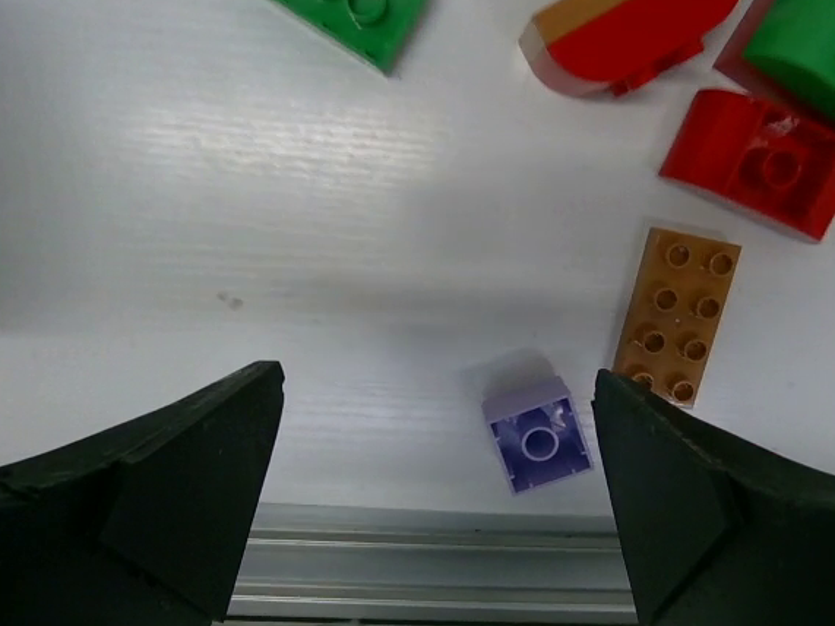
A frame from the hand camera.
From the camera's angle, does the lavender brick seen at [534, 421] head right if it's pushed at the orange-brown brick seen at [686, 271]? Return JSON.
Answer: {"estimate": "yes"}
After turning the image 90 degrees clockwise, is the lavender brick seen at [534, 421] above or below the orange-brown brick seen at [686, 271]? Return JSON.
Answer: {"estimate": "above"}
